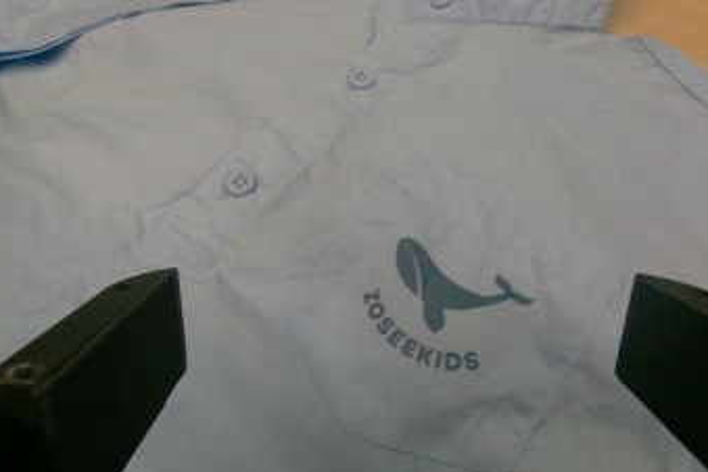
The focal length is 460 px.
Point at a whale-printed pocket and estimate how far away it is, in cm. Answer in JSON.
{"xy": [445, 305], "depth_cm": 15.2}
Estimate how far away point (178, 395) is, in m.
0.14
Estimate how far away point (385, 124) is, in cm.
19.5
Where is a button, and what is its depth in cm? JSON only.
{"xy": [239, 182], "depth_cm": 17.9}
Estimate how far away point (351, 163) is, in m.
0.18
